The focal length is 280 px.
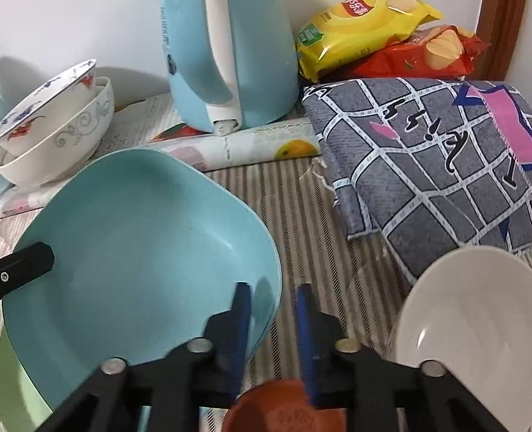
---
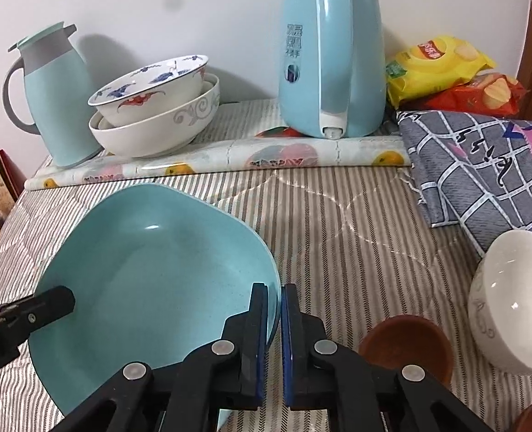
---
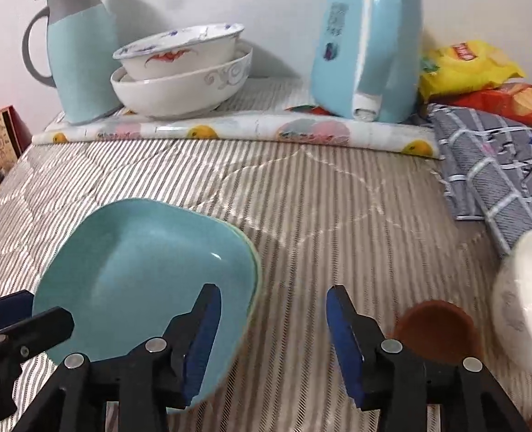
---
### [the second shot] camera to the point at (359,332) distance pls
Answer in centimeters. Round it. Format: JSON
{"answer_cm": 20}

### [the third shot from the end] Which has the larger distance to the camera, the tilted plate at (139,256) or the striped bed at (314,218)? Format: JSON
{"answer": "striped bed"}

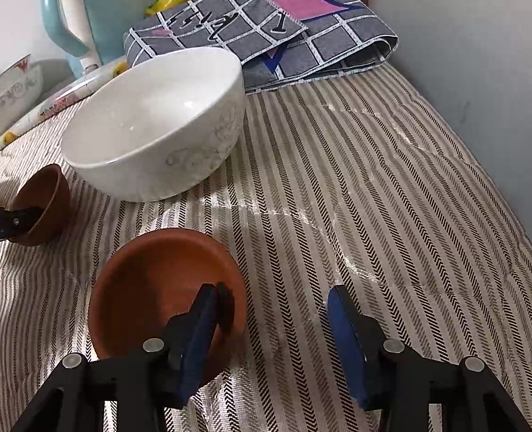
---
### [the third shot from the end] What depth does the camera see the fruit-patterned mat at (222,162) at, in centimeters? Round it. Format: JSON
{"answer_cm": 32}

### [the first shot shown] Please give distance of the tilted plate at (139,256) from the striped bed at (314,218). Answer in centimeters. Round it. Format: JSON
{"answer_cm": 14}

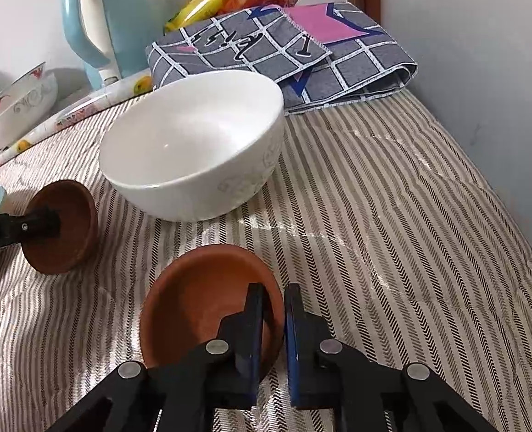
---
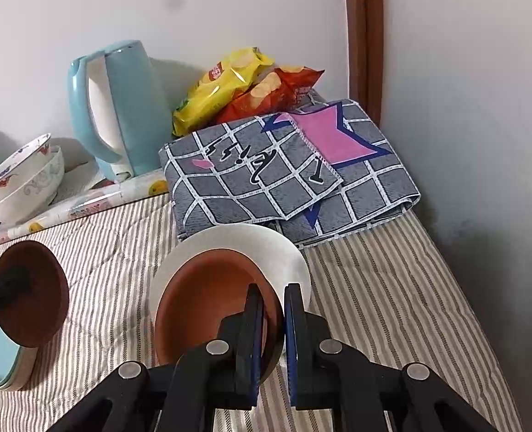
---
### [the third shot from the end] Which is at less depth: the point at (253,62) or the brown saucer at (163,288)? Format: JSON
{"answer": "brown saucer at (163,288)"}

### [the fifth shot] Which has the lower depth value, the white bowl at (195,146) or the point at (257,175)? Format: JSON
{"answer": "point at (257,175)"}

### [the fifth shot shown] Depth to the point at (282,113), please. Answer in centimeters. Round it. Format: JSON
{"answer_cm": 15}

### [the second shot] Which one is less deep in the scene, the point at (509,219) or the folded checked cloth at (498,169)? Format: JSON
{"answer": "point at (509,219)"}

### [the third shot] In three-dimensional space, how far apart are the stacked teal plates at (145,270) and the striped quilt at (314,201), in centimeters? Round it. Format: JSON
{"answer_cm": 16}

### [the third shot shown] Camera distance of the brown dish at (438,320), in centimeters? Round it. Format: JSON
{"answer_cm": 16}

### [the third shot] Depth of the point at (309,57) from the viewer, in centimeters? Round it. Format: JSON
{"answer_cm": 41}

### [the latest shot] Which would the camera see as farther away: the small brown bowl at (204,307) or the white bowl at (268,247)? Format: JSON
{"answer": "white bowl"}

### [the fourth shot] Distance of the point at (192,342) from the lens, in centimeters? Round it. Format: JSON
{"answer_cm": 8}

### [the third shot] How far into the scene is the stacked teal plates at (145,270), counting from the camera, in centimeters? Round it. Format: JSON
{"answer_cm": 20}

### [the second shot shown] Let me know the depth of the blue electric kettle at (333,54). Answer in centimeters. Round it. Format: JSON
{"answer_cm": 21}

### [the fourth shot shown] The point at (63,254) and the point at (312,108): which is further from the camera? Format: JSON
{"answer": "point at (312,108)"}

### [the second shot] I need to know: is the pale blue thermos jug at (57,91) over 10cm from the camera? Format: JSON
{"answer": true}

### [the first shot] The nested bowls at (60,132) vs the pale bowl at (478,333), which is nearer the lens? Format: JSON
{"answer": "pale bowl"}

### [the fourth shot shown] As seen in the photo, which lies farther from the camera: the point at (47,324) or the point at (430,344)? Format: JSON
{"answer": "point at (47,324)"}

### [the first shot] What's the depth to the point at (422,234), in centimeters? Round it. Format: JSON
{"answer_cm": 15}

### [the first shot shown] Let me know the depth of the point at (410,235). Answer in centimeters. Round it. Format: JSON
{"answer_cm": 16}

